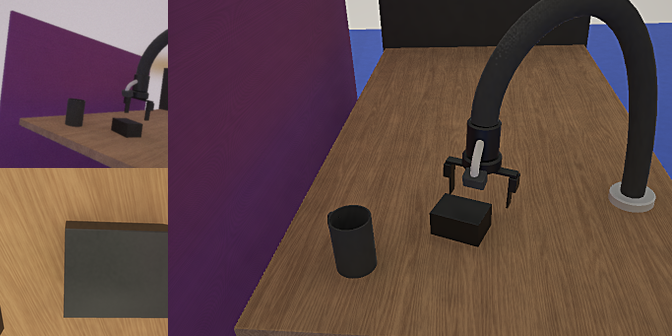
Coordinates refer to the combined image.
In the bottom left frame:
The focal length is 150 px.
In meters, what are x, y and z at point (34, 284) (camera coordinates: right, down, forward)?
(-0.057, 0.037, 0.166)

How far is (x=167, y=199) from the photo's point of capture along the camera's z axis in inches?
6.01

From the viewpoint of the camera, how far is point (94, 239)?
0.102 meters

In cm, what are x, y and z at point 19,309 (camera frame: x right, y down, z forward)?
(-7.9, 7.0, 17.5)

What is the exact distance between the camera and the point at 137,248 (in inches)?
4.23

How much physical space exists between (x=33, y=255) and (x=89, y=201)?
0.267 feet

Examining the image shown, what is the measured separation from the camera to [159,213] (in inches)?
6.15

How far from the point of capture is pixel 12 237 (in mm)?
148

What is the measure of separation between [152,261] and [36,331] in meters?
0.167

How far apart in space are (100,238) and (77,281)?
0.118 ft

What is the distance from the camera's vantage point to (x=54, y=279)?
16.7cm

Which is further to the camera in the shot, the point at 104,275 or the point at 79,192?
the point at 79,192

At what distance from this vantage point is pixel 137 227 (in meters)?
0.123

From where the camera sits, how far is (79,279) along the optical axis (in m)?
0.111

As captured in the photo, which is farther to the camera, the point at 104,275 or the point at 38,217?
the point at 38,217

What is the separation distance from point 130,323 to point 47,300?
0.112m
